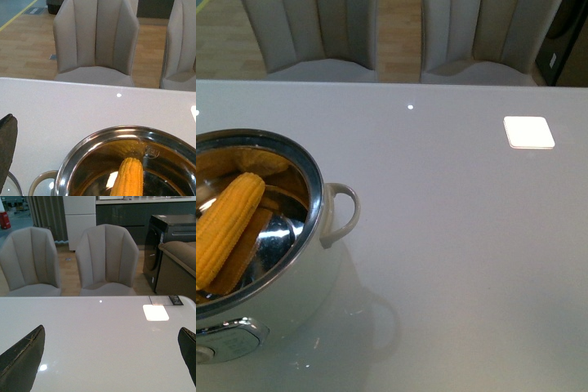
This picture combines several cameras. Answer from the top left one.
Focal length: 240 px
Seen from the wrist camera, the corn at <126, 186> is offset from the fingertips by 4.3 cm right.
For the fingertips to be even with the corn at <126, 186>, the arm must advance 13.1 cm.
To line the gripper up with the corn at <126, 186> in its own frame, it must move 23.4 cm down.
